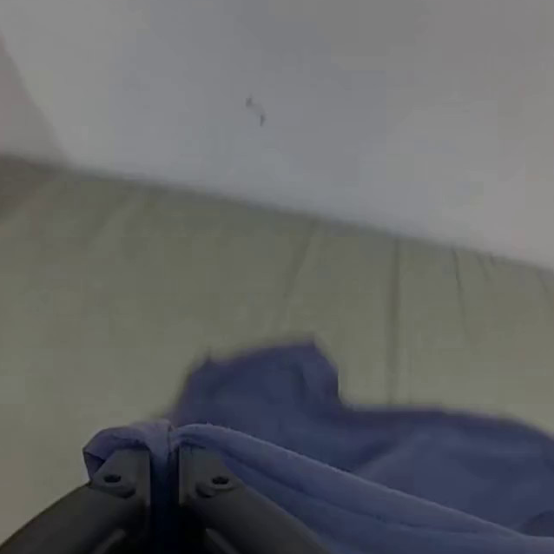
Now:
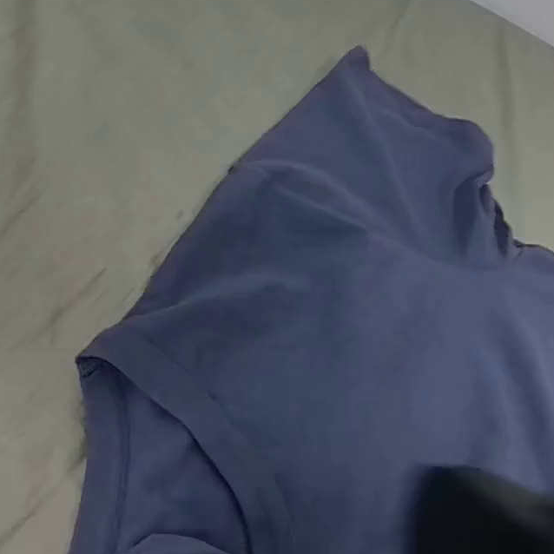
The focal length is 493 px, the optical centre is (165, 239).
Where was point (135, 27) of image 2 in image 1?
[30, 386]
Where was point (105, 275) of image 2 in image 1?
out of view
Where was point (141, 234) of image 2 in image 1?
out of view
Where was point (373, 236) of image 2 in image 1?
out of view
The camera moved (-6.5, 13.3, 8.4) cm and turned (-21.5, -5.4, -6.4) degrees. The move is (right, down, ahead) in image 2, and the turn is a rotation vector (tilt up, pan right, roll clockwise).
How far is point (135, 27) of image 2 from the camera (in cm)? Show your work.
Same point in image 1: (30, 386)
Lens distortion: too large to triangulate
Estimated depth ≈ 39.4 cm
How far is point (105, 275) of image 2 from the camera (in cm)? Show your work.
Same point in image 1: out of view, so can't triangulate
Estimated depth ≈ 23.9 cm
